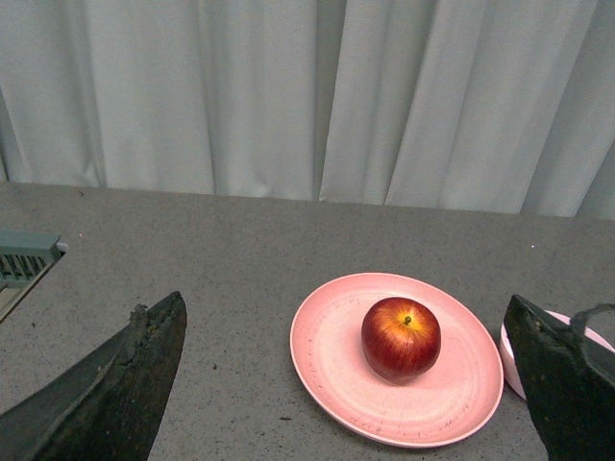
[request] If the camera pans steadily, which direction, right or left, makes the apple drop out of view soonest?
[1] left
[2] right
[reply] [1] left
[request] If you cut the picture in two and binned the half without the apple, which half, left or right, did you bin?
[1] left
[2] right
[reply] [1] left
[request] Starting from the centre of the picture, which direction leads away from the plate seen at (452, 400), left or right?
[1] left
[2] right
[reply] [1] left
